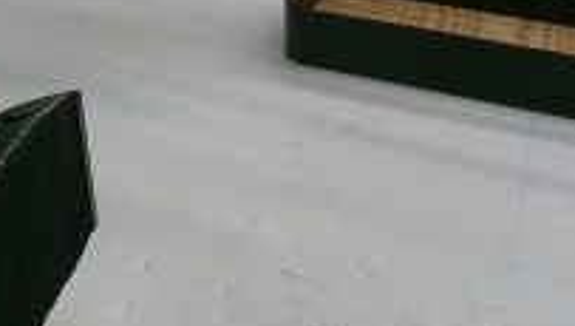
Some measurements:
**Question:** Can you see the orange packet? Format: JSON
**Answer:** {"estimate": false}

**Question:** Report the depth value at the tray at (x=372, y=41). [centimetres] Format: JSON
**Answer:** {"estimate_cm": 29.4}

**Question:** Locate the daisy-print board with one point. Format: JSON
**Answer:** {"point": null}

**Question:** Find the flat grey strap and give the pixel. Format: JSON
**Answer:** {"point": null}

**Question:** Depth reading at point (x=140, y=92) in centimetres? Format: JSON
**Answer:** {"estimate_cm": 28.6}

